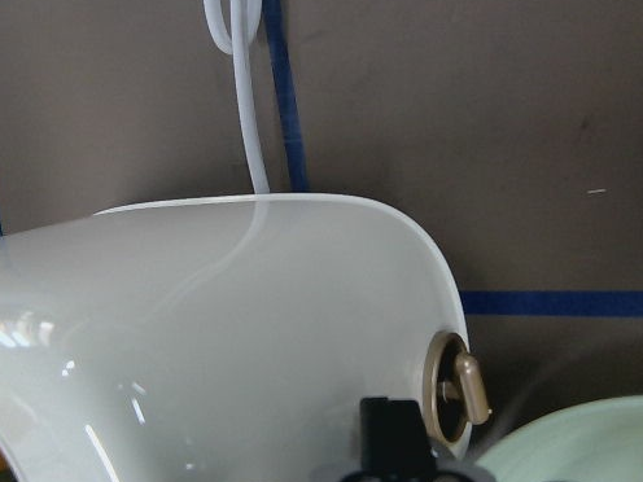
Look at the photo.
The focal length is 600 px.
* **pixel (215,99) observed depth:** 29.3 cm
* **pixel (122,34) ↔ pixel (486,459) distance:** 26.8 cm
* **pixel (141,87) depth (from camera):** 31.6 cm
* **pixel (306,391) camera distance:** 15.7 cm
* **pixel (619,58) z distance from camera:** 20.0 cm
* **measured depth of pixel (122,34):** 31.6 cm
